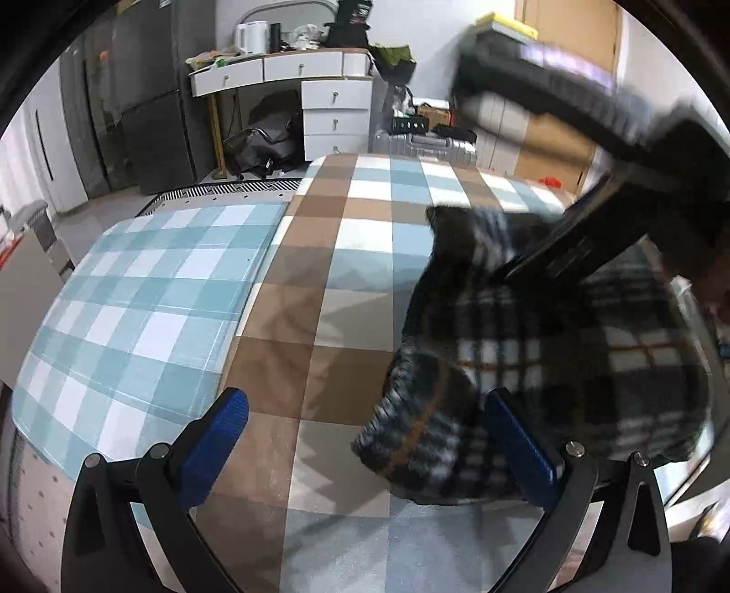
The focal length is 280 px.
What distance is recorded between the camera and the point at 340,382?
19.1 cm

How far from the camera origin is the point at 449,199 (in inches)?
15.27

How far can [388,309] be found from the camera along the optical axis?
237 mm

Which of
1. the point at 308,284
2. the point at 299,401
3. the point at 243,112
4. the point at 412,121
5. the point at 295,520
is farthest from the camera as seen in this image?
the point at 243,112

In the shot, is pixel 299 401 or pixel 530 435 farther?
pixel 299 401

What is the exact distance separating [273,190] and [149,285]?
3.423 feet

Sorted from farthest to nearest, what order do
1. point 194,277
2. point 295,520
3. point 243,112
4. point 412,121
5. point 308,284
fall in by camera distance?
point 243,112 → point 412,121 → point 194,277 → point 308,284 → point 295,520

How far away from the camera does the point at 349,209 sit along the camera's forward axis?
1.134 feet

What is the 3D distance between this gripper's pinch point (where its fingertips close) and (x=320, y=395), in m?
0.064

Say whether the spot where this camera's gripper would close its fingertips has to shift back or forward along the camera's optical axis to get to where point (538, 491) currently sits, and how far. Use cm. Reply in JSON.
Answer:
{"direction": "back", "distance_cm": 7.5}

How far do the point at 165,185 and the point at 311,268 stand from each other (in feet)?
5.530

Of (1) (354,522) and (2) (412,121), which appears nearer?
(1) (354,522)

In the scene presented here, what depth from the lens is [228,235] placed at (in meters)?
0.438

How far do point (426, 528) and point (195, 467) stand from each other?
0.440 feet

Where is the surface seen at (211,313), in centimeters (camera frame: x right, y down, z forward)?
(-19.6, 0.3, 32.6)

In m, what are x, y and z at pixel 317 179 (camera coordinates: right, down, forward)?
(-0.071, -0.209, 0.407)

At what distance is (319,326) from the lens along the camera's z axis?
8.71 inches

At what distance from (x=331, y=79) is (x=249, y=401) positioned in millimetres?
1357

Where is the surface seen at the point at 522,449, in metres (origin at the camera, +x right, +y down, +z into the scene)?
(0.050, 0.044, 0.071)

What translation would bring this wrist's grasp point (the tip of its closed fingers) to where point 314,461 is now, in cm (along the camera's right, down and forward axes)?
(-3.0, 5.7, 2.3)

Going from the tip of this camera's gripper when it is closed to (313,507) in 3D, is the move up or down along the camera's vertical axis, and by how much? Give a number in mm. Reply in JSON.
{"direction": "down", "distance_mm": 80}

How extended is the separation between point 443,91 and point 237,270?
1687 mm

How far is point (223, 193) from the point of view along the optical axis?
1.242 meters

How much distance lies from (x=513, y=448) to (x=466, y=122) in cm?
158.2

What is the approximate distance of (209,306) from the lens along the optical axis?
333mm

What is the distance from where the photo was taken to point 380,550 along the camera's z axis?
11.8cm
